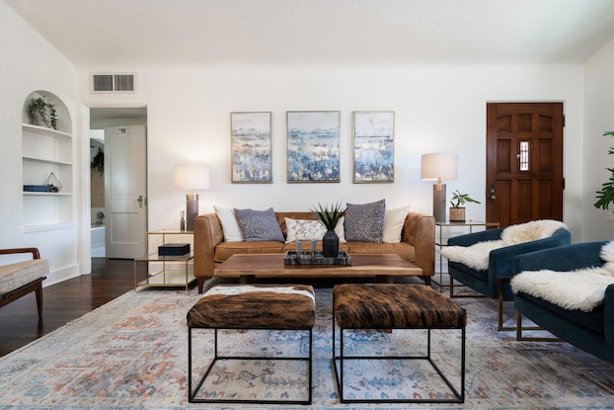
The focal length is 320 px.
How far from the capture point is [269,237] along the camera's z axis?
3472 millimetres

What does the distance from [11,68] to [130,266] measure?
2.62m

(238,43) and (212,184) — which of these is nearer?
(238,43)

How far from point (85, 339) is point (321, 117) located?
319 cm

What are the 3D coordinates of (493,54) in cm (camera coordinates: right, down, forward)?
(213, -172, 368)

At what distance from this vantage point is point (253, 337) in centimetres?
209

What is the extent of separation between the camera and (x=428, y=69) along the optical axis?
3.98 meters

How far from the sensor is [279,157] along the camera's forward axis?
160 inches

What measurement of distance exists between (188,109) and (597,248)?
417 centimetres

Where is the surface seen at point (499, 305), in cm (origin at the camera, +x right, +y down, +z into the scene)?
(132, 69, 218)

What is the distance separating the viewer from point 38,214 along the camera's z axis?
366 cm

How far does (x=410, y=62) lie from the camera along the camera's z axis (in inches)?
152

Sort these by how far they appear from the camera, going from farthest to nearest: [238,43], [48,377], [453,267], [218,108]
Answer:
[218,108], [238,43], [453,267], [48,377]

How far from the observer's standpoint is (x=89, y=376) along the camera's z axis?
1628 millimetres

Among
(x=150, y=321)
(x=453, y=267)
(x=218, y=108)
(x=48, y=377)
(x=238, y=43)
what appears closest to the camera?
(x=48, y=377)

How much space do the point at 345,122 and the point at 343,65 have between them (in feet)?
2.17

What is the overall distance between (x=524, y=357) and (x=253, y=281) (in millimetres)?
1836

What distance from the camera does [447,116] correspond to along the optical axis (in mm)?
4005

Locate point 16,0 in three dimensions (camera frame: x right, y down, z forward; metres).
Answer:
(-2.56, -1.80, 2.84)

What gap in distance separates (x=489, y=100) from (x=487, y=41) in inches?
32.3

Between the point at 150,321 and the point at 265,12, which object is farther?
the point at 265,12

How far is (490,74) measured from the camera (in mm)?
3974
